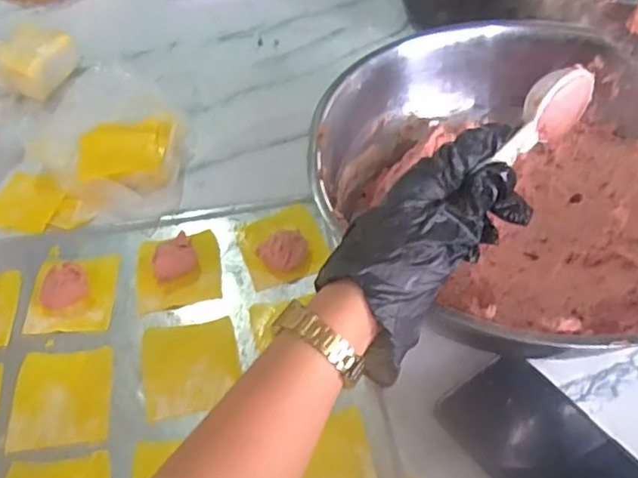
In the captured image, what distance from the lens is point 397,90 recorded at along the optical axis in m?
0.55

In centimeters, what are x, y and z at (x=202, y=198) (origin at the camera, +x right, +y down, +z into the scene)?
(-11.4, -3.9, 58.9)

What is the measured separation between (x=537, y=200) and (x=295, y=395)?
0.950 ft

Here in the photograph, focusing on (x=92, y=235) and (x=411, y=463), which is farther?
(x=92, y=235)

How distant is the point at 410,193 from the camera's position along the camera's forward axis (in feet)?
1.05

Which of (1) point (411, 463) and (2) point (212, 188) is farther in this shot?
(2) point (212, 188)

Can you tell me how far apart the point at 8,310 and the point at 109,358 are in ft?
0.36

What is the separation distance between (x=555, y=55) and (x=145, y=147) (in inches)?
15.28

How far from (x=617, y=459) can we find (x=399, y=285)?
0.671 ft

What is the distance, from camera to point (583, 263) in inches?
16.82

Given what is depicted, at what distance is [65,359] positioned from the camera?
471mm

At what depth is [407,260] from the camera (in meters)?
0.31

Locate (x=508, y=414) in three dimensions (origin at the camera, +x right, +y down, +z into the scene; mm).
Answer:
(128, 120, 416)

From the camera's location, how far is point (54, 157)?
23.90 inches

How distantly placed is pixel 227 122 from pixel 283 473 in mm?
445

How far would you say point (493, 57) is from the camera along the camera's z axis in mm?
555

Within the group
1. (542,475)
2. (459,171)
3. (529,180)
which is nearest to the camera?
(459,171)

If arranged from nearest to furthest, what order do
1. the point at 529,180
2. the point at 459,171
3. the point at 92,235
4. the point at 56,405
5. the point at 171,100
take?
the point at 459,171 → the point at 56,405 → the point at 529,180 → the point at 92,235 → the point at 171,100

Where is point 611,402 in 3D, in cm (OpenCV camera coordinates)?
(20.4, 11.6, 43.5)

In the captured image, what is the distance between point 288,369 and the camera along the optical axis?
0.29m

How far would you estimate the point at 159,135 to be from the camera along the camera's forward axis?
0.61 metres

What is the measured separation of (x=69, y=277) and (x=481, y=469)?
0.35 meters

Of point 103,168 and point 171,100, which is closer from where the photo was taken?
point 103,168
